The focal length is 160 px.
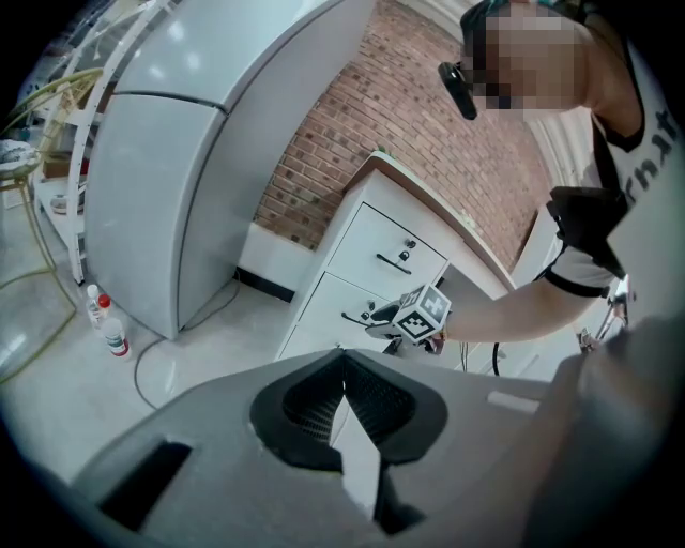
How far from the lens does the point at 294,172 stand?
754 mm

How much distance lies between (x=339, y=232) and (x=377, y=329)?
9.71 inches

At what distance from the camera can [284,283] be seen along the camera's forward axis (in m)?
0.923

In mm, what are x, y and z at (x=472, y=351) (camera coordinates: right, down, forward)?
(640, 406, 618)

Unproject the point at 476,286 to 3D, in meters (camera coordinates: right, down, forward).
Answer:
(0.504, 0.063, 0.503)

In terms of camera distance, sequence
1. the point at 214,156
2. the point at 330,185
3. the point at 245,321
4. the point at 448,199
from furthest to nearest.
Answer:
the point at 448,199
the point at 330,185
the point at 245,321
the point at 214,156

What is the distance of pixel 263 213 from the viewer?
808 millimetres

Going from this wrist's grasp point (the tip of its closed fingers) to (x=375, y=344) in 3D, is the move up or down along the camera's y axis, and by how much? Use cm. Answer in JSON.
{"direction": "down", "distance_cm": 19.9}

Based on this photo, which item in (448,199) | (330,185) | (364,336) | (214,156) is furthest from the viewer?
(448,199)

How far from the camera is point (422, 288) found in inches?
10.87

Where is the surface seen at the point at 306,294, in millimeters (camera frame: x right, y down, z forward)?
(-96, 67, 415)

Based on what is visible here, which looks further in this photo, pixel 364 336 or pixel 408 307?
pixel 364 336

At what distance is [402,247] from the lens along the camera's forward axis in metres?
0.396

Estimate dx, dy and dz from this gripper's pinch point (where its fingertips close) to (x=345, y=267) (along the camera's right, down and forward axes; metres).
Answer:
(-0.003, -0.060, 0.289)

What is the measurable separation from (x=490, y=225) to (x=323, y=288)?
1.465 metres

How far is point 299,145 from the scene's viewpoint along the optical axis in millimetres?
701

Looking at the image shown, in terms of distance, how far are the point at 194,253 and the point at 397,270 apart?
0.580 meters

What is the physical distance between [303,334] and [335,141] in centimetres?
91.5

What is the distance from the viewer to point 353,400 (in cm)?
9.1

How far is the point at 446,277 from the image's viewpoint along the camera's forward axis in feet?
3.177

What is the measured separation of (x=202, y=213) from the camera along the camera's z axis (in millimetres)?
332

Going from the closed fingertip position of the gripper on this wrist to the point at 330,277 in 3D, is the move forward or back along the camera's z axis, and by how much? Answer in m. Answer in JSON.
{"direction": "forward", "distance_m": 0.294}

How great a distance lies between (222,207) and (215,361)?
1.687 feet

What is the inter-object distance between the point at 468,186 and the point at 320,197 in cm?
102.3

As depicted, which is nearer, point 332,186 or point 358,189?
point 358,189

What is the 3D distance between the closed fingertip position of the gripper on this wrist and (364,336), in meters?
0.417

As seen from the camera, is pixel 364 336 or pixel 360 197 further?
pixel 364 336
